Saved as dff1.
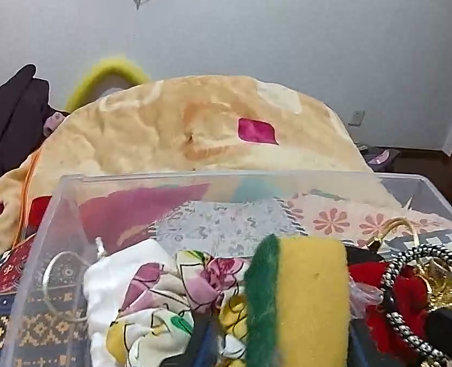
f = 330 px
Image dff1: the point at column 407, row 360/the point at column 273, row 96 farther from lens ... the point at column 273, row 96
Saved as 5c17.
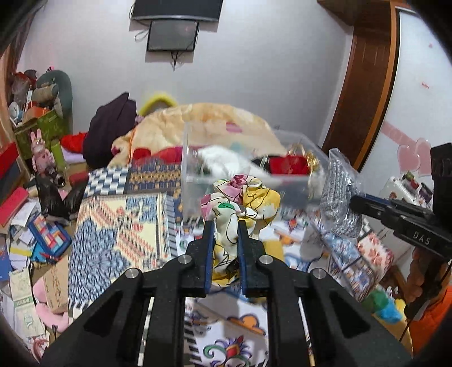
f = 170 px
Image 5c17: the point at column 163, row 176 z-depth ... 29 cm
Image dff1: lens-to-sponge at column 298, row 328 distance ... 9 cm
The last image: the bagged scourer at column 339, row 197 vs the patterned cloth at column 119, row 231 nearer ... the bagged scourer
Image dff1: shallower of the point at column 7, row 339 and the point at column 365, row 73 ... the point at column 7, row 339
